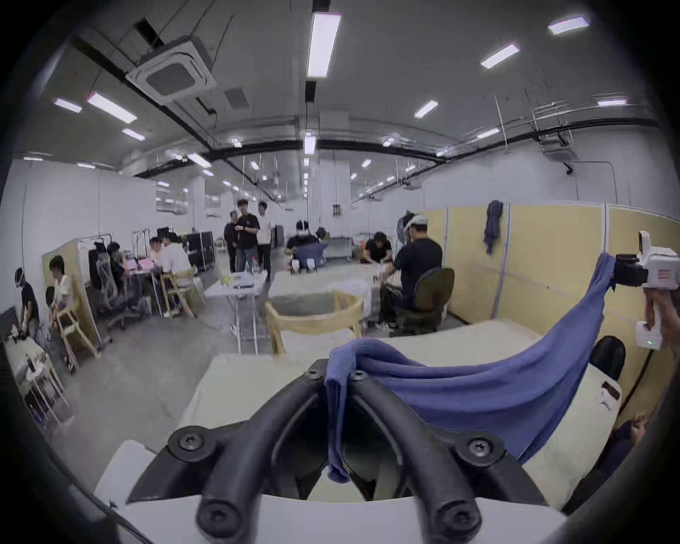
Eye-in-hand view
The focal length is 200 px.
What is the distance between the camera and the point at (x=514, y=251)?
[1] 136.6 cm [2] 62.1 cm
1
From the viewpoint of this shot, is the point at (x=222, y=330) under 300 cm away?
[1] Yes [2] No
1
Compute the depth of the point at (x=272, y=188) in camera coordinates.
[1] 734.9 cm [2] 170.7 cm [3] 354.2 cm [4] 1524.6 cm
1
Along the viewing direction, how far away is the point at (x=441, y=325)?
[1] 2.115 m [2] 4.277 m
1
